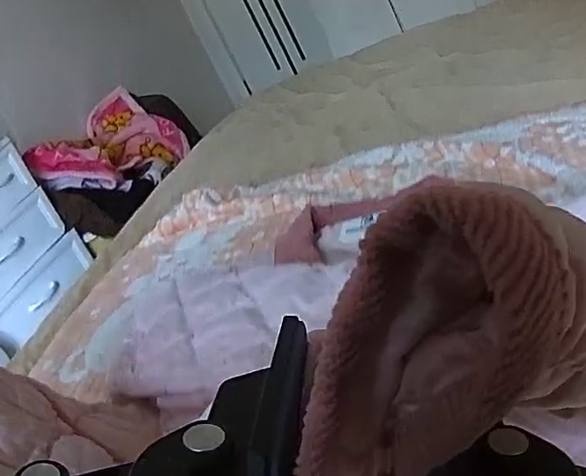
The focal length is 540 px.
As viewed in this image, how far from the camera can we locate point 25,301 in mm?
1645

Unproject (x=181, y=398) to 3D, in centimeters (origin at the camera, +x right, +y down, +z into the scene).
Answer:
(-11.2, 15.9, 51.1)

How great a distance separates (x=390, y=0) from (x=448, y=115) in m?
1.879

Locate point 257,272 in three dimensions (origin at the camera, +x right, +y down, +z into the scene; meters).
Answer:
(-0.038, 0.037, 0.582)

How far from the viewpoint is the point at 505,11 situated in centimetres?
141.3

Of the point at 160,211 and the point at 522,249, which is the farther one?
the point at 160,211

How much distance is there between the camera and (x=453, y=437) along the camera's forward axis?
0.252 feet

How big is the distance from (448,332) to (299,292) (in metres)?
0.428

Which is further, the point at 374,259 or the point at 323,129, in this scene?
the point at 323,129

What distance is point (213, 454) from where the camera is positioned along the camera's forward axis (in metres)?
0.077

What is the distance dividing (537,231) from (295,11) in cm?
341.2

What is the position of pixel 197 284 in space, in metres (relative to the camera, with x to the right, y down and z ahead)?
(-0.112, 0.055, 0.630)

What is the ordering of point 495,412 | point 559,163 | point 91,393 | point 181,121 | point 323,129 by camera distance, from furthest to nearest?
point 181,121, point 323,129, point 91,393, point 559,163, point 495,412

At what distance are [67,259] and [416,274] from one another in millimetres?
1933

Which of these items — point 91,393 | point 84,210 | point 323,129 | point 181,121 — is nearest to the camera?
point 91,393

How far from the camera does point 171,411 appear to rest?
523 mm

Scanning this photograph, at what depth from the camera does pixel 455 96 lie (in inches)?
38.91

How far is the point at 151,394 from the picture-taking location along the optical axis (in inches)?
21.30

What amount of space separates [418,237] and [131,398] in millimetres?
556

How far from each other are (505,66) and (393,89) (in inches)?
11.11

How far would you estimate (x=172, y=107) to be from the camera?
2.566 m

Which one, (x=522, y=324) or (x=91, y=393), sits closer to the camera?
(x=522, y=324)

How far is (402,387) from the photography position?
0.282 feet
